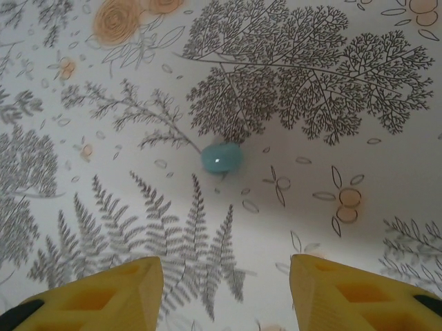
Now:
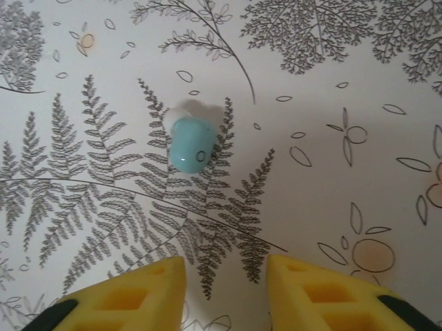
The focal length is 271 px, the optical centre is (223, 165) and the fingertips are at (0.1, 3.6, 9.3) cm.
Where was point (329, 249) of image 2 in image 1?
[283, 266]
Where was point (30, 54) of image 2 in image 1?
[48, 167]
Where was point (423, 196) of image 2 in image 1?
[334, 217]
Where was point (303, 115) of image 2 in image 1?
[245, 176]
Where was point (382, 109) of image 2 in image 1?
[296, 162]
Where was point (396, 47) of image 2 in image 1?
[295, 117]
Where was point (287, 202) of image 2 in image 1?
[249, 240]
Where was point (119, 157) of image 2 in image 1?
[129, 231]
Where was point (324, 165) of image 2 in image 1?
[267, 209]
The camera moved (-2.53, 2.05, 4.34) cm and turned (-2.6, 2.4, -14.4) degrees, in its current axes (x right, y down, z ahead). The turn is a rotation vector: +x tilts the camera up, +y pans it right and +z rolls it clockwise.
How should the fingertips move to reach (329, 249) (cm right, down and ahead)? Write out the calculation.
In image 1: (283, 266)
Lens distortion: small
With the camera's turn undone = (283, 266) rotated by (2.6, -2.4, 14.4) degrees = (246, 262)
Parallax in x = 246 - 329 = -83 px
Pixels from centre = 246 - 223 = 23 px
Depth = (focal length * move right - pixels from centre * move ahead) / parallax = (271 * (-2.53) - 23 * 4.34) / (-83) = (-685.63 - 99.82) / (-83) = -785.45 / (-83) = 9.5 cm
Right of the camera = (x - centre x) * depth / focal length = (329 - 223) * 9.5 / 271 = 3.7 cm
Down from the camera = (y - centre y) * depth / focal length = (249 - 165) * 9.5 / 271 = 2.9 cm
Offset = (right, down, depth) - fingertips = (3.7, 2.9, 9.5) - (0.1, 3.6, 9.3) = (3.6, -0.7, 0.2) cm
Is that point where the fingertips would close? maybe
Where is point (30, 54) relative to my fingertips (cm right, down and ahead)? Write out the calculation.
In image 1: (48, 167)
Lens distortion: small
With the camera's turn undone = (48, 167) rotated by (2.6, -2.4, 14.4) degrees = (38, 108)
Parallax in y = 108 - 54 = 54 px
Pixels from centre = 108 - 165 = -57 px
Depth = (focal length * move down - pixels from centre * move ahead) / parallax = (271 * 2.05 - (-57) * 4.34) / 54 = (555.55 - (-247.38)) / 54 = 802.93 / 54 = 14.9 cm
Right of the camera: about -10.8 cm
Down from the camera: about -6.2 cm
Offset = (right, down, depth) - fingertips = (-10.8, -6.2, 14.9) - (0.1, 3.6, 9.3) = (-10.9, -9.8, 5.6) cm
Is that point where the fingertips would close? no
